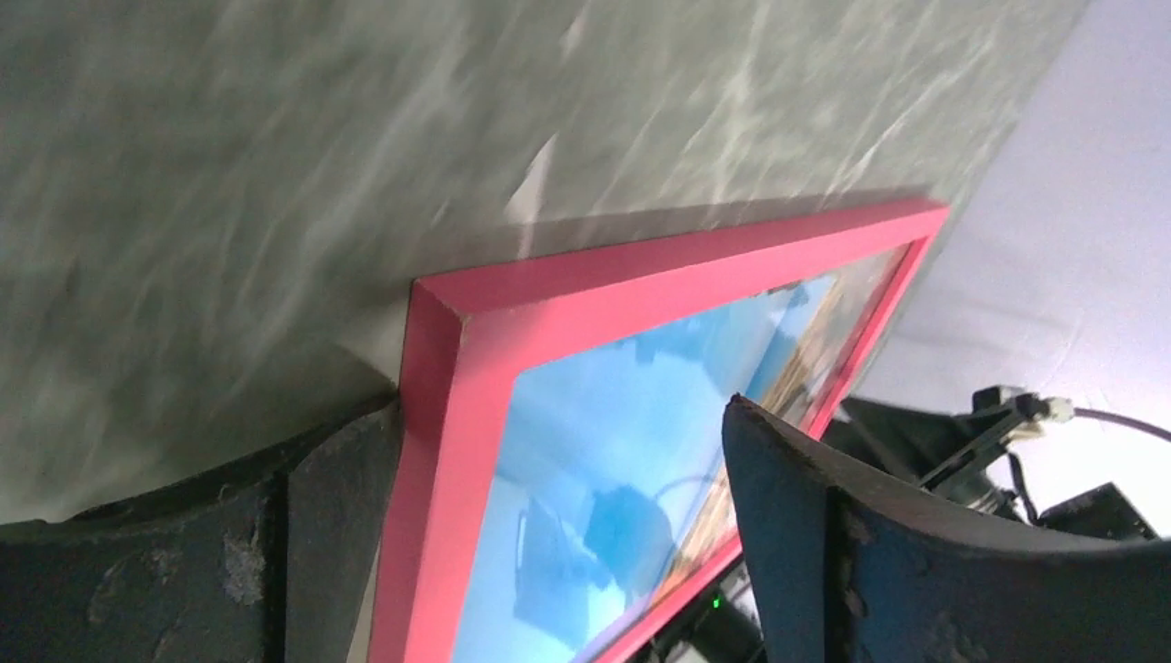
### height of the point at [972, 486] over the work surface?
Its height is 4.9 in.

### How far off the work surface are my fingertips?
The drop is 1.1 in.

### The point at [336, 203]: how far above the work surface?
It's 0.0 in up.

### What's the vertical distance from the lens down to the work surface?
The camera is at 4.1 in.

